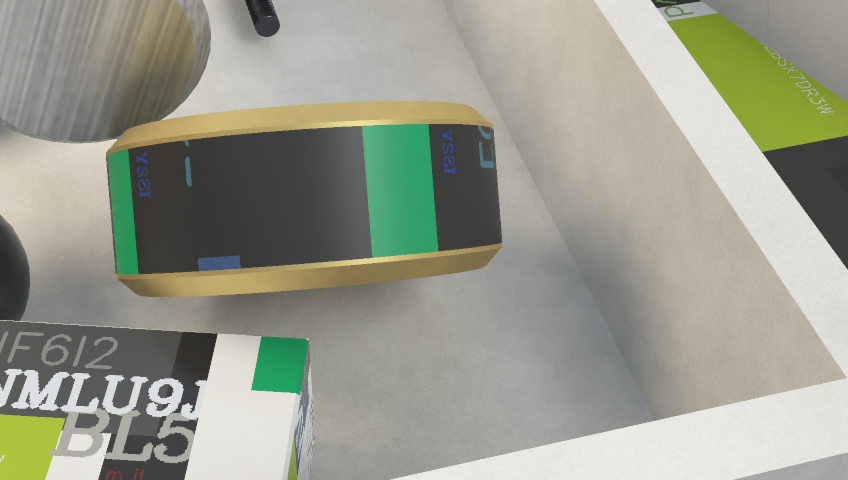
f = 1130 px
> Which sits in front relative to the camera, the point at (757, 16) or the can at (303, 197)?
The can at (303, 197), I think.
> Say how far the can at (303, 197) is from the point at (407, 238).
I'd say 2.2 centimetres.
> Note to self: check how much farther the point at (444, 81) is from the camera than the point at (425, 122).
It's 12.9 centimetres deeper.
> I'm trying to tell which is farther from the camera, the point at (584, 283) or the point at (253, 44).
It would be the point at (253, 44).
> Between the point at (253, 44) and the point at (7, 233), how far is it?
They're about 12.7 centimetres apart.
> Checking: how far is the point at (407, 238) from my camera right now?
21.7 centimetres or so.
